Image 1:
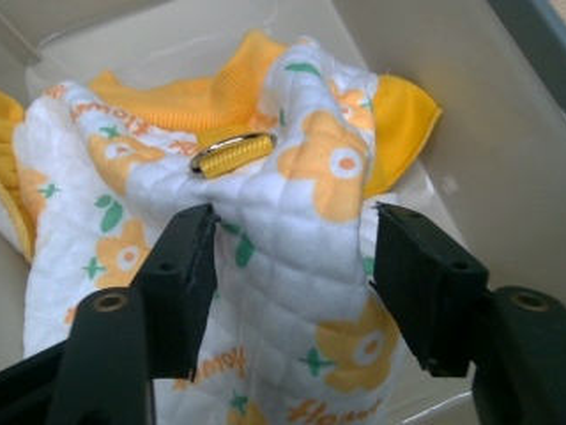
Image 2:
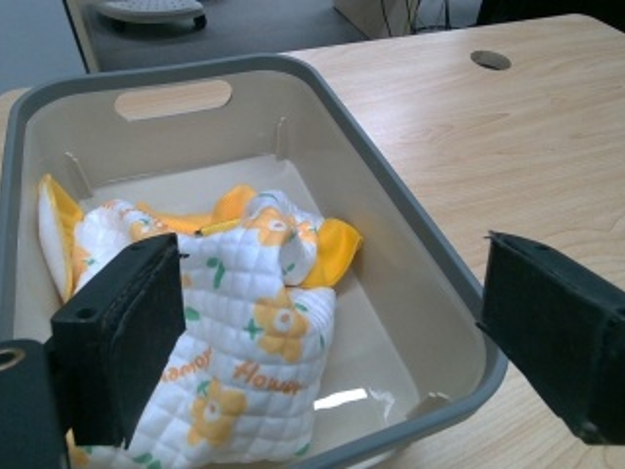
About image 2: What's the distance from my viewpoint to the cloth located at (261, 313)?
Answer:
16.9 centimeters.
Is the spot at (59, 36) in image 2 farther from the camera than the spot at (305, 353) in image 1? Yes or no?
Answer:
Yes.
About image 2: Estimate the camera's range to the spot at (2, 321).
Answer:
15.6 centimeters.
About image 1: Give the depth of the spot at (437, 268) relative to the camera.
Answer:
7.0 centimeters.
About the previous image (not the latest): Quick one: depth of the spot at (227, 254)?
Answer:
10.6 centimeters.
